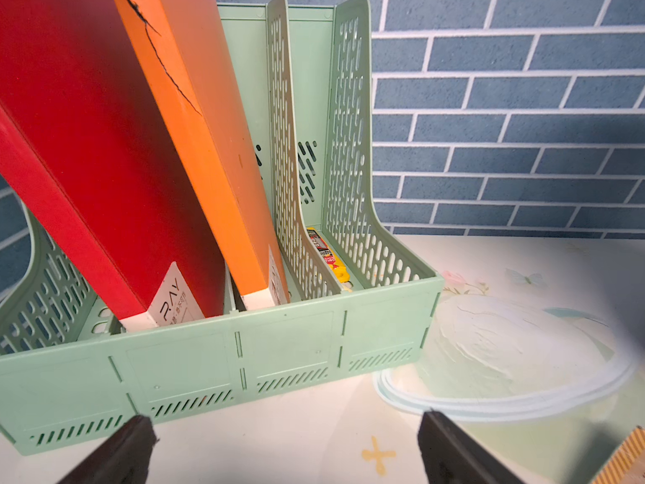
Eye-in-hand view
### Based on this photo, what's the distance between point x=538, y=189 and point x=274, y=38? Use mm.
436

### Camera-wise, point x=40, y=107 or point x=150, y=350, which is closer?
point x=40, y=107

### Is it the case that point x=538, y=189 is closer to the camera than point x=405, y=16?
No.

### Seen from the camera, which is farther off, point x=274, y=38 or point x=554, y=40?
point x=554, y=40

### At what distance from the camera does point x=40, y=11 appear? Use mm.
128

